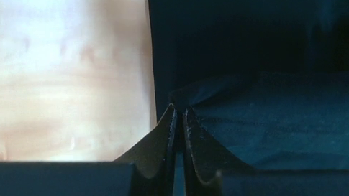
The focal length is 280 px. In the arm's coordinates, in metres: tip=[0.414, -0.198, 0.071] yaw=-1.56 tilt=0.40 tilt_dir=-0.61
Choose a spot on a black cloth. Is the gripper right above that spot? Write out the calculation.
Black cloth: pixel (271, 114)
Where the gripper would land: (161, 63)
Offset right in the image ≈ 0.061 m
Offset up in the image ≈ -0.020 m
Image right, in the arm's axes = (cos(yaw), sin(yaw)) = (cos(-1.56), sin(-1.56)) = (0.011, -1.000)
Image up, in the arm's axes = (-sin(yaw), cos(yaw)) = (1.000, 0.011)
Move = offset right × image right + offset up × image up = 0.061 × (0.011, -1.000) + (-0.020) × (1.000, 0.011) = (-0.019, -0.061) m
Target = tip + move = (0.414, -0.198) + (-0.019, -0.061) = (0.395, -0.259) m
Length of the move = √((-0.019)² + (-0.061)²) = 0.064 m
Lined up (within 0.02 m)? 0.064 ≥ 0.02, so no
